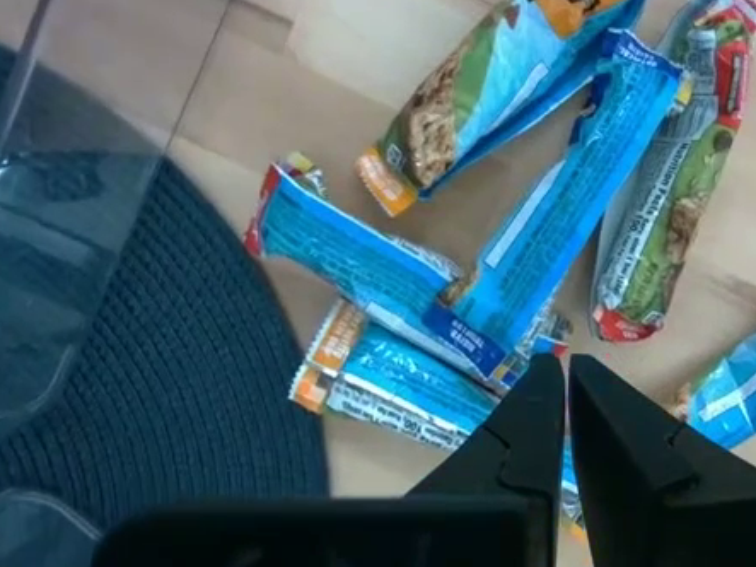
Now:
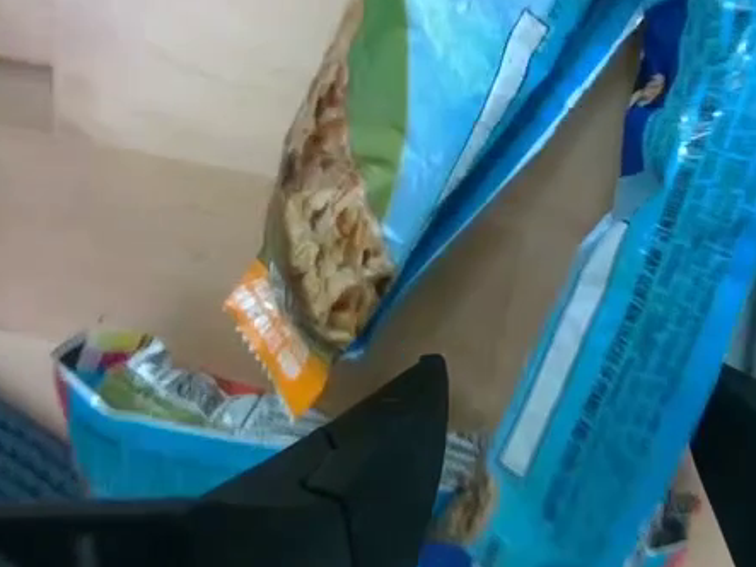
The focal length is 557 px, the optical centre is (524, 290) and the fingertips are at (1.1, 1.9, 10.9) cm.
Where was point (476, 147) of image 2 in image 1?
[505, 115]
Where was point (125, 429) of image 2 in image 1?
[307, 200]
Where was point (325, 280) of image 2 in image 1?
[425, 154]
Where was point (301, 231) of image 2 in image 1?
[418, 130]
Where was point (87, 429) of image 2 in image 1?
[284, 196]
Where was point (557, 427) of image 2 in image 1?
[516, 244]
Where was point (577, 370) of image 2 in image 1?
[532, 218]
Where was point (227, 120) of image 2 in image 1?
[375, 71]
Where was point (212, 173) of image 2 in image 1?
[359, 96]
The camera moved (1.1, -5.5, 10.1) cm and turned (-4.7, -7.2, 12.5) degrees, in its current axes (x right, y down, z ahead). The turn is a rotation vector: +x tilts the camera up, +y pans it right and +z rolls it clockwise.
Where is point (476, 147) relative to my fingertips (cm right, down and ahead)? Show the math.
Same point in image 1: (505, 115)
Lens distortion: small
Corrected for the turn = (505, 115) rotated by (4.7, 7.2, -12.5) degrees = (531, 65)
Shift in y = 65 − 147 = -82 px
Pixels from centre = 65 − 290 = -225 px
Depth = (focal length × move down − pixels from centre × move ahead) / shift = (557 × (-5.5) − (-225) × 10.1) / (-82) = (-3063.5 − (-2272.5)) / (-82) = -791 / (-82) = 9.6 cm
Right of the camera = (x − centre x) × depth / focal length = (476 − 524) × 9.6 / 557 = -0.8 cm
Down from the camera = (y − centre y) × depth / focal length = (147 − 290) × 9.6 / 557 = -2.5 cm
Offset = (right, down, depth) − fingertips = (-0.8, -2.5, 9.6) − (1.1, 1.9, 10.9) = (-1.9, -4.4, -1.3) cm
Is that point where the fingertips would close? no
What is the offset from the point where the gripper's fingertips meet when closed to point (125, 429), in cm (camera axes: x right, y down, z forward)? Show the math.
Same point in image 1: (307, 200)
Lens distortion: small
Corrected for the turn = (307, 200) rotated by (4.7, 7.2, -12.5) degrees = (363, 198)
Shift in x = 363 − 125 = 238 px
Pixels from centre = 363 − 524 = -161 px
Depth = (focal length × move right − pixels from centre × move ahead) / shift = (557 × 1.1 − (-161) × 10.1) / 238 = (612.7 − (-1626.1)) / 238 = 2238.8 / 238 = 9.4 cm
Right of the camera = (x − centre x) × depth / focal length = (125 − 524) × 9.4 / 557 = -6.7 cm
Down from the camera = (y − centre y) × depth / focal length = (429 − 290) × 9.4 / 557 = 2.3 cm
Offset = (right, down, depth) − fingertips = (-6.7, 2.3, 9.4) − (1.1, 1.9, 10.9) = (-7.8, 0.4, -1.5) cm
Is that point where the fingertips would close? no
